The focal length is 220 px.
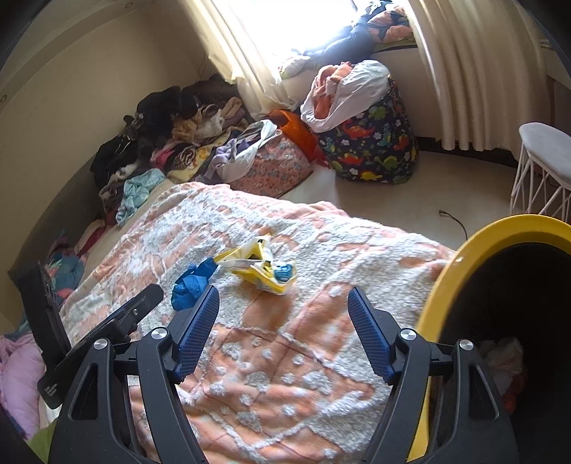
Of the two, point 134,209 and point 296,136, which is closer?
point 134,209

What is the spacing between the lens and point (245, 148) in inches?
47.64

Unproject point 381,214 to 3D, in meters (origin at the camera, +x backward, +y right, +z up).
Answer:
(-0.921, 0.430, 0.081)

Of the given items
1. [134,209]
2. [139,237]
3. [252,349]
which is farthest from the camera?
[134,209]

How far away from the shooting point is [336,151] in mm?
1031

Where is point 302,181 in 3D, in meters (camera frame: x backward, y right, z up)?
(-1.405, 0.113, 0.326)

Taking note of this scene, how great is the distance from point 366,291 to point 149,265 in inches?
15.65

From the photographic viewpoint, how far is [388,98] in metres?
0.746

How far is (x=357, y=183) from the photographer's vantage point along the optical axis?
1.140m

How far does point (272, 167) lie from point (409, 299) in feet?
3.939

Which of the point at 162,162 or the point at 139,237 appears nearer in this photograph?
the point at 139,237

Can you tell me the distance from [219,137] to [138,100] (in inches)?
48.24

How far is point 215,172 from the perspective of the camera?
1.318 m

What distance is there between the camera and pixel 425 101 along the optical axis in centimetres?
81.3

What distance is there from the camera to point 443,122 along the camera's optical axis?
2.424ft

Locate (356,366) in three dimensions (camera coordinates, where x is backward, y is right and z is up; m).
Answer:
(-0.140, 0.055, -0.103)

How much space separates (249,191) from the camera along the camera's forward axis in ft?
4.352

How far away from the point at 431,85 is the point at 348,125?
0.500 meters

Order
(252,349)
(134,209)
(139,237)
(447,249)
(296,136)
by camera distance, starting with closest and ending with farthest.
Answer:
(252,349)
(447,249)
(139,237)
(134,209)
(296,136)

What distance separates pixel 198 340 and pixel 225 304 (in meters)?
0.153

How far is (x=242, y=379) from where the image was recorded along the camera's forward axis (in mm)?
152

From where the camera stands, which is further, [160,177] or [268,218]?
[160,177]

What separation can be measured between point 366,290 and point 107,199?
1676mm
